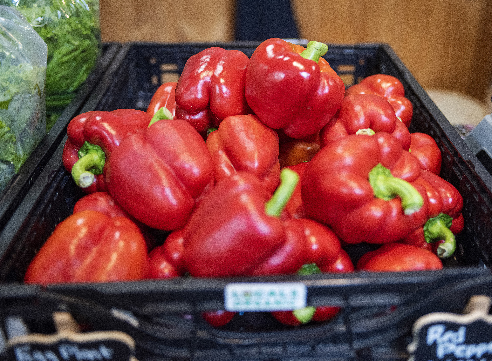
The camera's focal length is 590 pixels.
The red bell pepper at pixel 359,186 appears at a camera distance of 45.3 centimetres.
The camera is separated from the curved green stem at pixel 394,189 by 46.3 centimetres.
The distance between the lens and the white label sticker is 40.0 centimetres.
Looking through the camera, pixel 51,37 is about 64.6 centimetres away.
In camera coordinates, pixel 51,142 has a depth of 55.9 centimetres.
